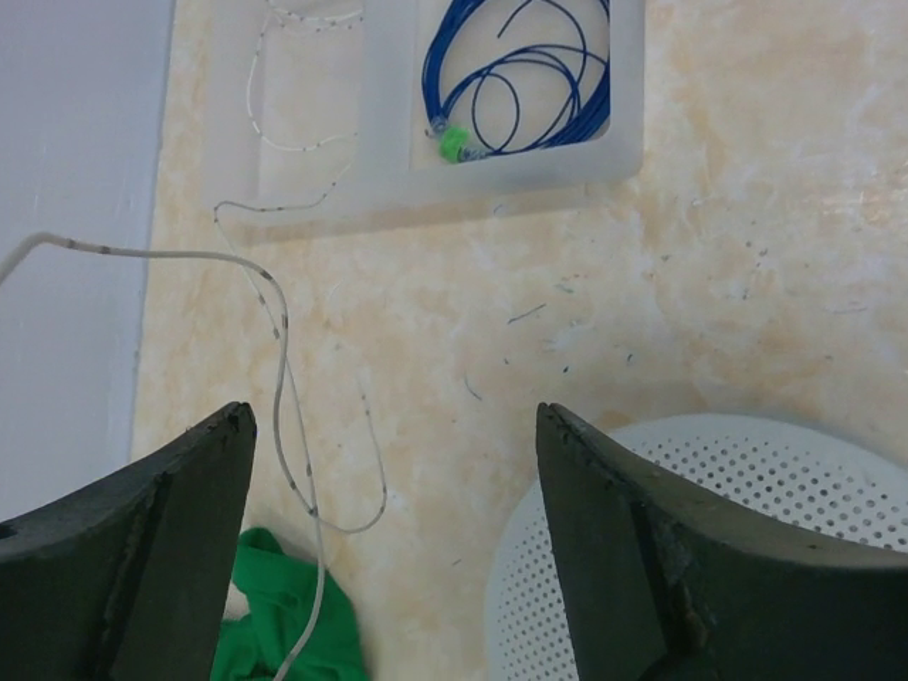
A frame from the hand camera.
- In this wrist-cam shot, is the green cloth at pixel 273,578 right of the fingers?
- No
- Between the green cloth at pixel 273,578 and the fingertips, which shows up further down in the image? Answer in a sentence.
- In the image, the green cloth at pixel 273,578 appears further down.
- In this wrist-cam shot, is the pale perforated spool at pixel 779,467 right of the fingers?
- Yes
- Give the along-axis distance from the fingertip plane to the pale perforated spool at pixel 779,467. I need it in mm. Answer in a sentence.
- Ignoring sideways offset, the pale perforated spool at pixel 779,467 is ahead of the fingertips along the approach axis by 25 mm.
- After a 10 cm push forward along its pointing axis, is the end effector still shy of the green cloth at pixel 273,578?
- No
